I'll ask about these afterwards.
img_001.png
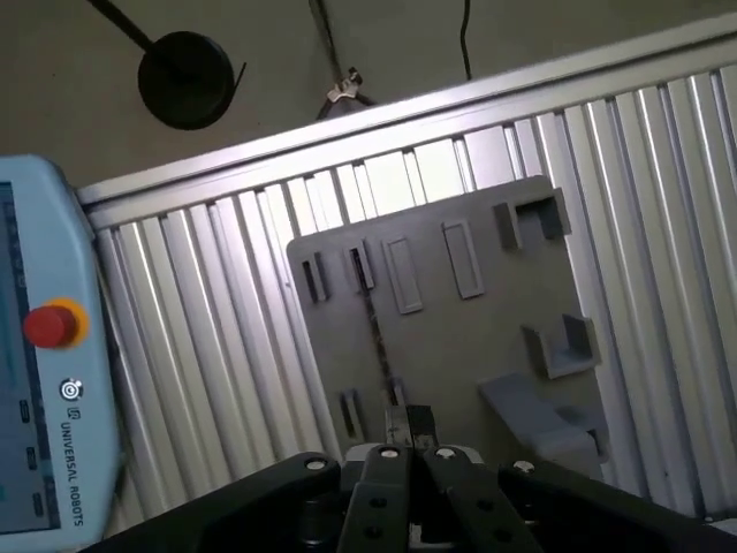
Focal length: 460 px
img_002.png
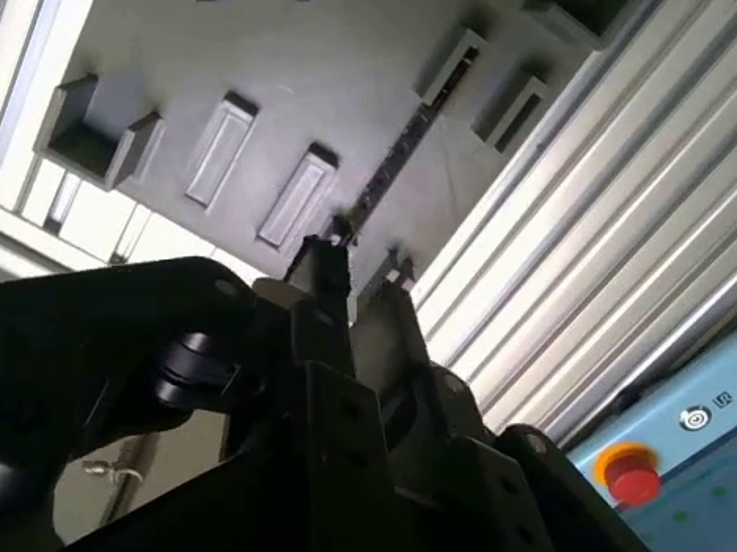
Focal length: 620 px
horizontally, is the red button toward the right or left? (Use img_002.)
right
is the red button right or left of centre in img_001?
left
